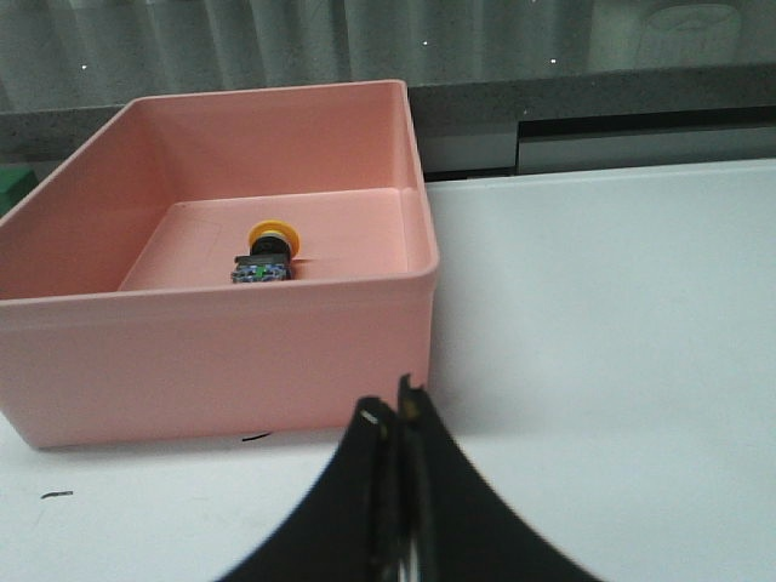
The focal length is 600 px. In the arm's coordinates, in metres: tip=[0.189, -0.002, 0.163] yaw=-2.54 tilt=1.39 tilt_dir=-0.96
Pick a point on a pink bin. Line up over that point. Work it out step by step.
Pink bin: at (133, 340)
Spot straight below the gripper: below the picture
Error right in the picture: about -0.128 m
Error up in the picture: about 0.141 m
Picture right, in the arm's axes = (cos(yaw), sin(yaw)) = (cos(-2.54), sin(-2.54)) = (-0.824, -0.566)
Picture up, in the arm's axes = (-sin(yaw), cos(yaw)) = (0.566, -0.824)
Move = error right * picture right + error up * picture up = -0.128 * (-0.824, -0.566) + 0.141 * (0.566, -0.824) = (0.185, -0.044) m
New position = tip + move = (0.189, -0.002) + (0.185, -0.044) = (0.374, -0.046) m
Distance to move = sqrt(0.185^2 + (-0.044)^2) = 0.190 m
Lined up to begin with (within 0.02 m)? 0.190 >= 0.02, so no
